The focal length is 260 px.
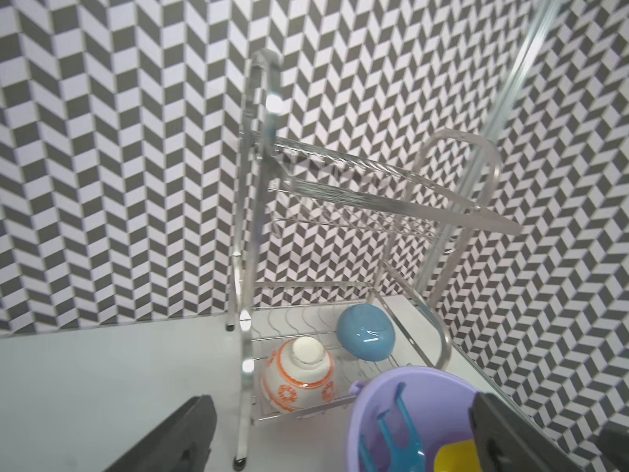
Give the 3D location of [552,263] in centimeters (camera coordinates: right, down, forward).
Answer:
(47.8, 5.0, 50.8)

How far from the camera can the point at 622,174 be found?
0.428 meters

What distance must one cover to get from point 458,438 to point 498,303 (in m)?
0.415

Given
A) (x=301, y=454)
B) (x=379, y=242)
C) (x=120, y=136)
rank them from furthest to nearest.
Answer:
(x=379, y=242)
(x=120, y=136)
(x=301, y=454)

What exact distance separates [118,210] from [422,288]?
76.4cm

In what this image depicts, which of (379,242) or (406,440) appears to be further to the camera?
(379,242)

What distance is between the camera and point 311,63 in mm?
432

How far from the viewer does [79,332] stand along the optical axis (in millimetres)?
440

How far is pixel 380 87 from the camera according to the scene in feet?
1.621

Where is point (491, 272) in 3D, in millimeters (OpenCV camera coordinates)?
(431, 83, 620)

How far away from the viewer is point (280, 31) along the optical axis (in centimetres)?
39.5

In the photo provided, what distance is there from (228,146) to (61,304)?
14.05 inches

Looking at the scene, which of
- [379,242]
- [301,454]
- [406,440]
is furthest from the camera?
[379,242]

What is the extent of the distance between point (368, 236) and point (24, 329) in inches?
25.36

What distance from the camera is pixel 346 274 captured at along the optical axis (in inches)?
26.51

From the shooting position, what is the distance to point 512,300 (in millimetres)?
572

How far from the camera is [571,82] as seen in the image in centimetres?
49.5

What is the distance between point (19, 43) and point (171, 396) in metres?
0.428

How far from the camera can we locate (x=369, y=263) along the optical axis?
691 mm

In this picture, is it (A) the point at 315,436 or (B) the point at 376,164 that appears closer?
(A) the point at 315,436

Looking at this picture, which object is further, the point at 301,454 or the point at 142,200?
the point at 142,200

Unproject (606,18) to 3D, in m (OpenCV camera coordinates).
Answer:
(0.502, -0.353, 0.457)

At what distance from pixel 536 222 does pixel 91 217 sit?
805 millimetres
